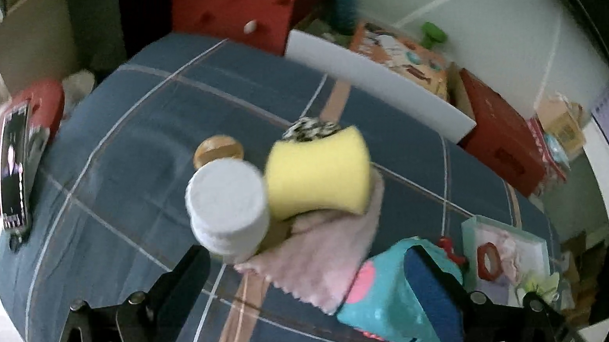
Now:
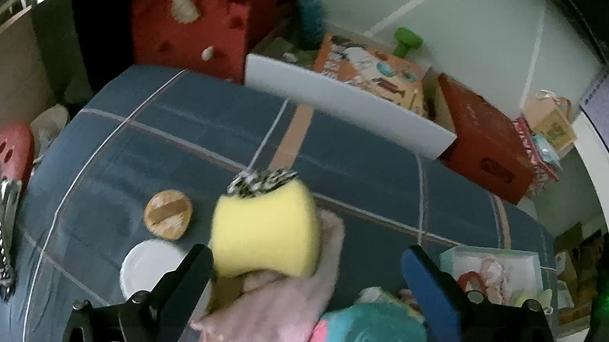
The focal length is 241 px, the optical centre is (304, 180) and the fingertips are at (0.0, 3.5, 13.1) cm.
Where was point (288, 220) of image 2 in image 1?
[347, 160]
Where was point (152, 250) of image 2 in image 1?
[226, 166]
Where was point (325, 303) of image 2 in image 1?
[367, 249]
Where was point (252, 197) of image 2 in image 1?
[309, 142]
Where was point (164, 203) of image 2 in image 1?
[216, 147]
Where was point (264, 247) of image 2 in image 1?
[322, 184]
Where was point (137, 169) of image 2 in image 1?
[183, 118]
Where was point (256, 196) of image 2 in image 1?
[314, 141]
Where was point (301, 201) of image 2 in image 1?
[360, 145]
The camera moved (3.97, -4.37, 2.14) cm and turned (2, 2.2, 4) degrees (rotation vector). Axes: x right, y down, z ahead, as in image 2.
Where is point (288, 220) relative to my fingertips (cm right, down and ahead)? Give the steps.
Match in image 1: (347, 160)
Lens distortion: small
Without the rotation = (347, 160) rotated by (-2, -2.2, -4) degrees = (336, 166)
Shift in y = 166 - 220 = -54 px
Pixels from centre = 166 - 180 = -14 px
Depth = (focal length × move down - pixels from centre × move ahead) / shift = (241 × (-4.37) - (-14) × 2.14) / (-54) = (-1053.17 - (-29.96)) / (-54) = -1023.21 / (-54) = 18.9 cm
Right of the camera = (x - centre x) × depth / focal length = (288 - 304) × 18.9 / 241 = -1.3 cm
Down from the camera = (y - centre y) × depth / focal length = (220 - 180) × 18.9 / 241 = 3.1 cm
From the fingertips = (right, down, depth) - fingertips = (-1.3, 3.1, 18.9) - (0.0, 3.5, 13.1) = (-1.3, -0.4, 5.8) cm
If I closed now, would that point be between the fingertips? no
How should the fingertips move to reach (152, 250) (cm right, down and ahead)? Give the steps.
Match in image 1: (226, 166)
Lens distortion: too large to triangulate
Estimated depth ≈ 12.4 cm
Right of the camera ≈ -9.6 cm
Down from the camera ≈ 4.4 cm
From the fingertips = (right, down, depth) - fingertips = (-9.6, 4.4, 12.4) - (0.0, 3.5, 13.1) = (-9.6, 0.9, -0.7) cm
If I closed now, would that point be between the fingertips? no
